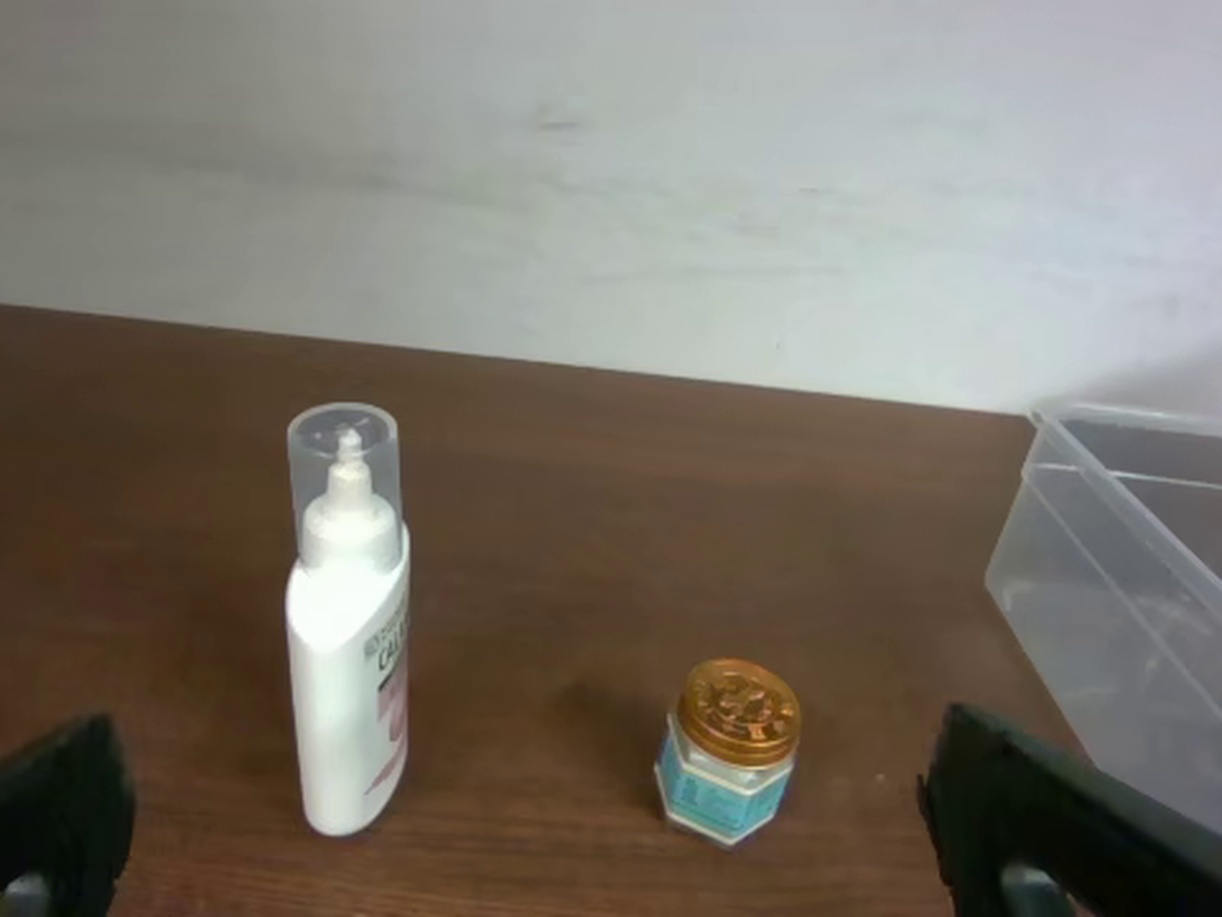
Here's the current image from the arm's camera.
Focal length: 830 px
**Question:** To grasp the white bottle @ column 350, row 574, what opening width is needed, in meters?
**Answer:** around 0.034 meters

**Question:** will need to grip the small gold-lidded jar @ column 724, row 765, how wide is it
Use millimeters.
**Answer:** around 41 millimeters

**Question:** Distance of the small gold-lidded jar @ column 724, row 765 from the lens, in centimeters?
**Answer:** around 26.3 centimeters

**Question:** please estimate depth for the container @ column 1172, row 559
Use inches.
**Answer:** around 11.6 inches

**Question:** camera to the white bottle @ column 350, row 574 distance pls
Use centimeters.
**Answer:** around 22.6 centimeters

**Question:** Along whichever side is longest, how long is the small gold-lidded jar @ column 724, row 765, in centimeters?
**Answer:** around 6.1 centimeters

